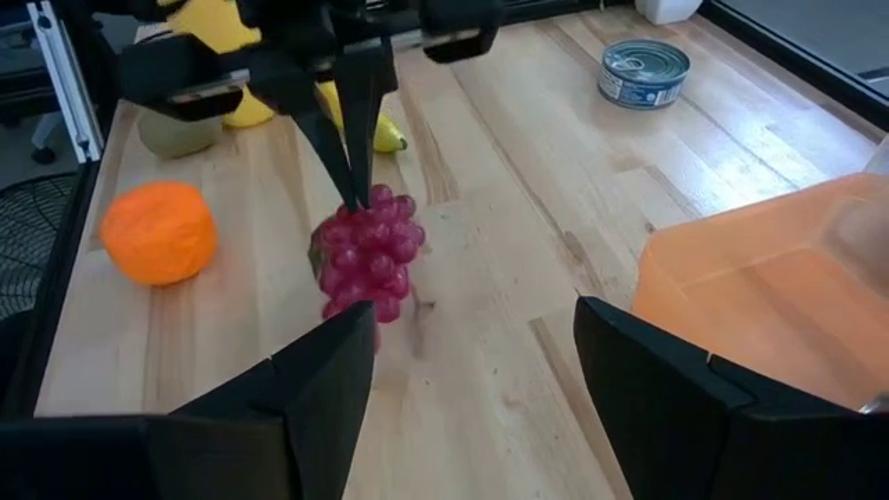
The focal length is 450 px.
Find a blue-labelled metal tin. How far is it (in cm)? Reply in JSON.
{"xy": [646, 67], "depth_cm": 45.6}
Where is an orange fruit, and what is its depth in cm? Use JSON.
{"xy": [159, 229], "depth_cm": 30.3}
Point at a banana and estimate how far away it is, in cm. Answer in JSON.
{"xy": [391, 140], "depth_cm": 41.5}
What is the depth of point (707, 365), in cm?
7.2
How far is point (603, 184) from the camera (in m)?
0.39
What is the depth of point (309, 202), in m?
0.39
